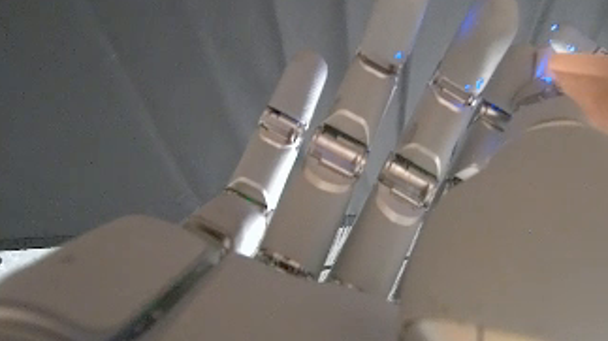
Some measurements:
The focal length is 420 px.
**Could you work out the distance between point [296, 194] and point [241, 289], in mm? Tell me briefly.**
About 51 millimeters, straight-line.

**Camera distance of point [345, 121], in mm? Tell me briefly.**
It's roughly 119 millimeters from the lens.

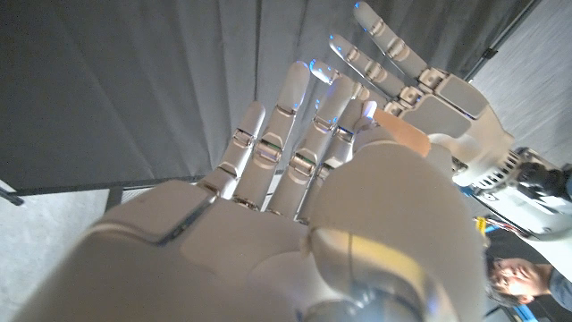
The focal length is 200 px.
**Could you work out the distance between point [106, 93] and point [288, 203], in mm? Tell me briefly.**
About 618 millimeters, straight-line.

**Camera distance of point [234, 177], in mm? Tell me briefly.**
It's roughly 114 millimeters from the lens.

